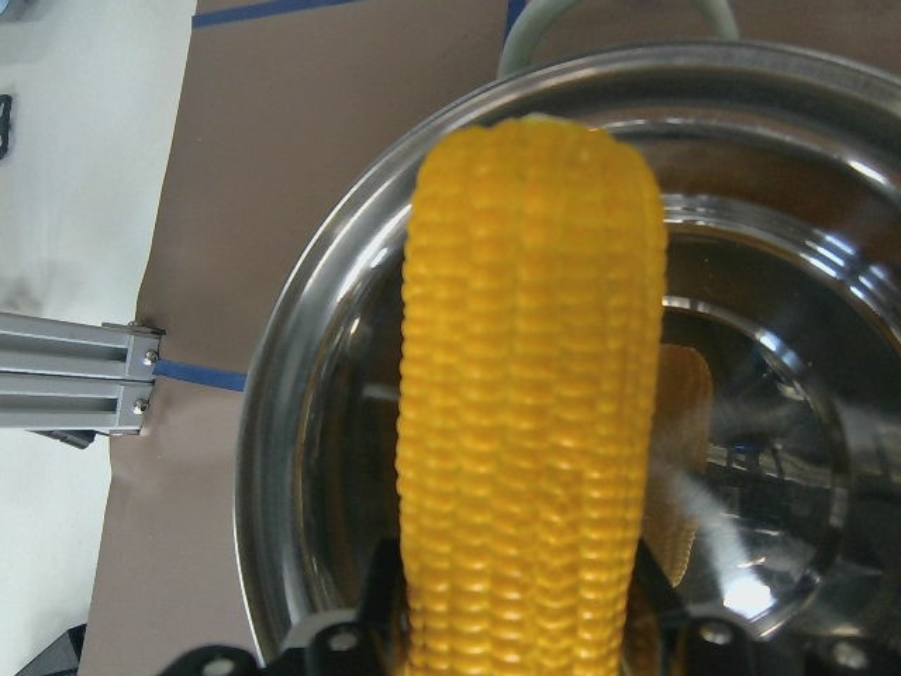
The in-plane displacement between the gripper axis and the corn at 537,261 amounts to 0.003 m to the right and 0.076 m up.
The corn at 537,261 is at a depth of 0.117 m.
